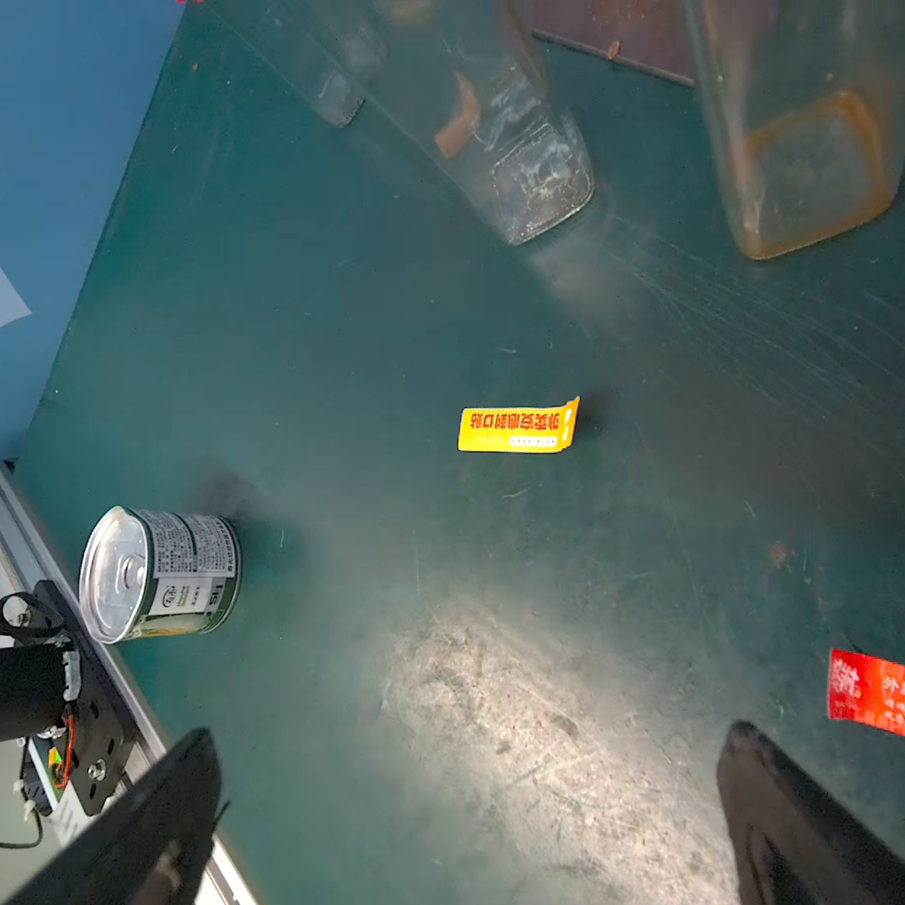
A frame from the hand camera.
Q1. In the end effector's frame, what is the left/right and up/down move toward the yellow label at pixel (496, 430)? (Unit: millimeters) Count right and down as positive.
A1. [18, 23]

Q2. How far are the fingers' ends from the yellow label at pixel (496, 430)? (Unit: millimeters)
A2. 192

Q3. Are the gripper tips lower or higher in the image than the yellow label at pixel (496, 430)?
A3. lower

